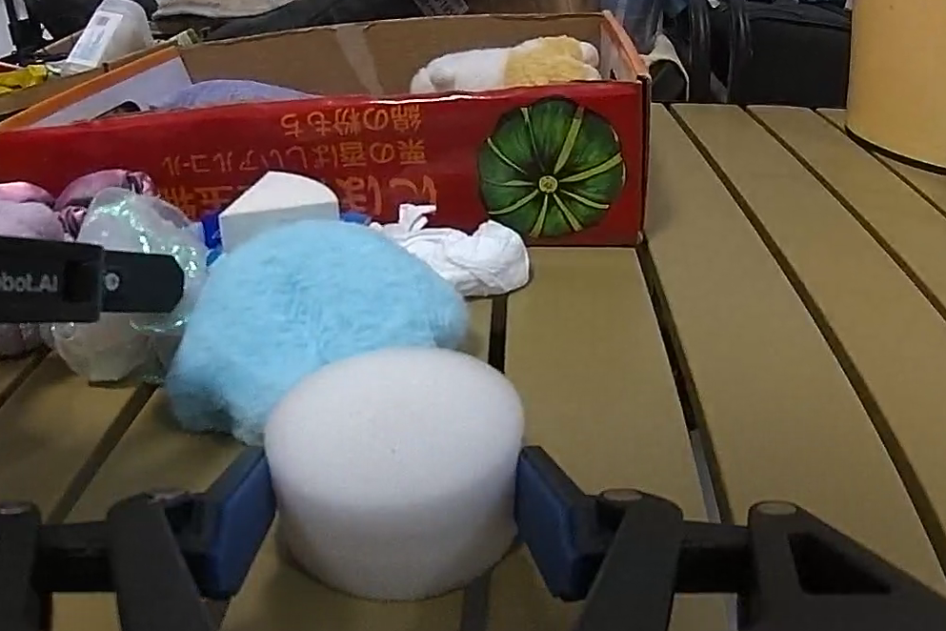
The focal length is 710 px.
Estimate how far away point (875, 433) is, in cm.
16.9
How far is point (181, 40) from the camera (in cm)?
68.9
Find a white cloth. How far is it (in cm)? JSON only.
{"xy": [480, 264], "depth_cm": 25.6}
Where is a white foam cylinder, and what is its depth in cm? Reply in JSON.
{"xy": [395, 449], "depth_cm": 12.8}
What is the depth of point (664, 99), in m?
0.511
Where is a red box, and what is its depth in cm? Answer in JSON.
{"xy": [549, 161], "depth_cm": 27.2}
